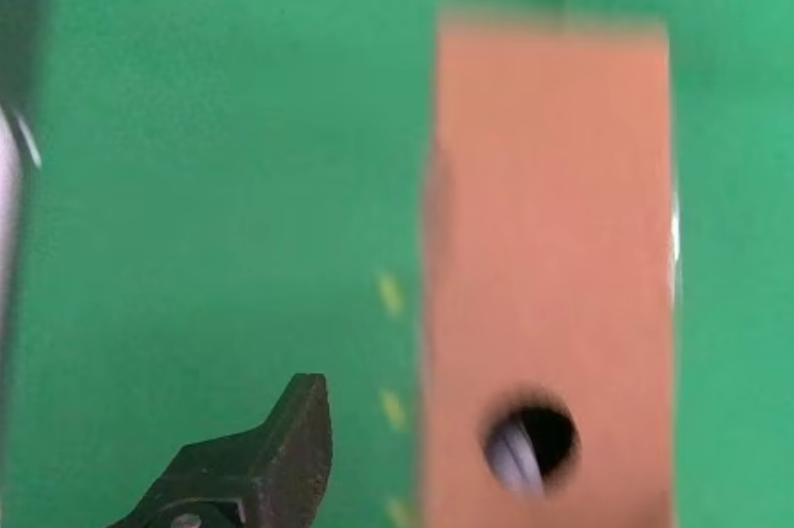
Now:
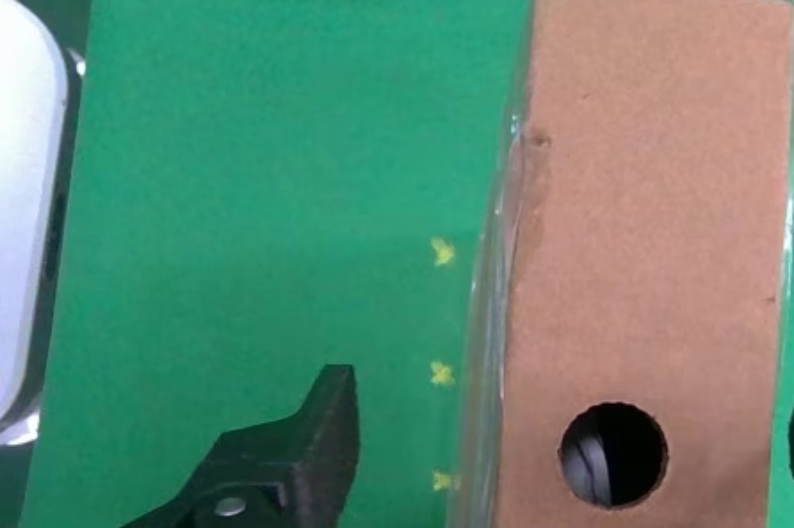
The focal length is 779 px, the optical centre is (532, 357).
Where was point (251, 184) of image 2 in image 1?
[196, 236]
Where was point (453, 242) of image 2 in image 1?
[393, 284]
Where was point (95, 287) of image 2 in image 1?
[43, 342]
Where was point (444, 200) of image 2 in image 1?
[383, 243]
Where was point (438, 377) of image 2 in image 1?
[385, 414]
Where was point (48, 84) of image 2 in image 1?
out of view
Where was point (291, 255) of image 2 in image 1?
[236, 302]
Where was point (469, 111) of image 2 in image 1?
[404, 159]
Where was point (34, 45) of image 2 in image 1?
out of view
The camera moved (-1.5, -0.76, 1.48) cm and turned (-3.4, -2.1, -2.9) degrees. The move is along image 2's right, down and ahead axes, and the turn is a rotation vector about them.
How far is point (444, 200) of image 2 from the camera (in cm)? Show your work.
Same point in image 1: (383, 243)
Lens distortion: small
With the camera's turn undone = (383, 243) rotated by (3.4, 2.1, 2.9) degrees = (418, 189)
Disparity in x = 418 − 444 = -26 px
Pixels from centre = 418 − 532 = -114 px
Depth = (focal length × move right − pixels from centre × move ahead) / disparity = (779 × (-1.5) − (-114) × 1.48) / (-26) = (-1168.5 − (-168.72)) / (-26) = -999.78 / (-26) = 38.5 cm
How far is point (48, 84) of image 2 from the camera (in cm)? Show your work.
Same point in image 1: out of view, so can't triangulate
Depth ≈ 38.2 cm
